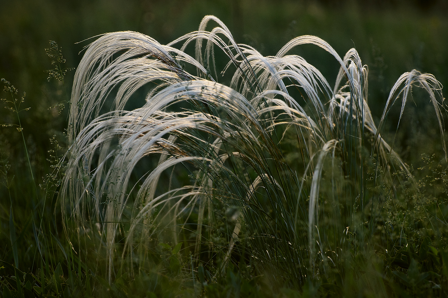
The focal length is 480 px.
### Please report the distance between the lens and the green grass blade located at column 13, row 238. (Unit: centimeters) Roughly is fine. Format: JSON
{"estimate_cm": 109}

### Estimate how far from the lens the clump of feather grass is. (Unit: centimeters) Roughly is fine. Format: JSON
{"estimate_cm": 95}

### i need the depth for the point at column 280, row 247
(Unit: centimeters) Roughly is fine. Format: JSON
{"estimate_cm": 92}

### How far is the green grass blade located at column 13, row 238 to the clump of feather grass located at column 226, row 147? (Unit: centimeters) Roughly is fine. Format: JSON
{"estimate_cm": 54}

### Q: distance between the point at column 280, row 247 and the point at column 117, row 201? (Unit: centimeters) Roughly is fine. Format: JSON
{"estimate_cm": 33}

### Is the point at column 346, row 197 nearer than 200cm to the camera or not? Format: JSON
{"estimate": true}

